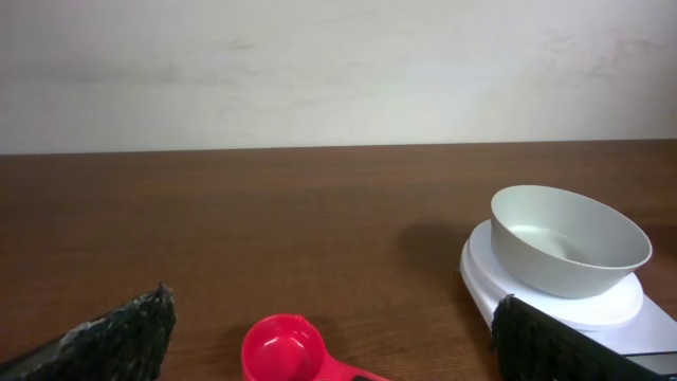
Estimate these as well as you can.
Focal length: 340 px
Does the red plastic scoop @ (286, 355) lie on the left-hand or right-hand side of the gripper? left
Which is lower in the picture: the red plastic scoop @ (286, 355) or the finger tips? the red plastic scoop @ (286, 355)
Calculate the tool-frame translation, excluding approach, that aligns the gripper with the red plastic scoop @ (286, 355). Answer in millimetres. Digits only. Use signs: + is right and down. [-39, 150]
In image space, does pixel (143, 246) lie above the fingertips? yes
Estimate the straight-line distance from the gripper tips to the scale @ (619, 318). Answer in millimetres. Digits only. 293
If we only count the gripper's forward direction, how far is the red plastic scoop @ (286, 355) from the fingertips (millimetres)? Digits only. 105
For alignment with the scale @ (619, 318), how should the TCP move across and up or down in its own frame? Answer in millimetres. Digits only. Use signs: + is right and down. [224, 138]
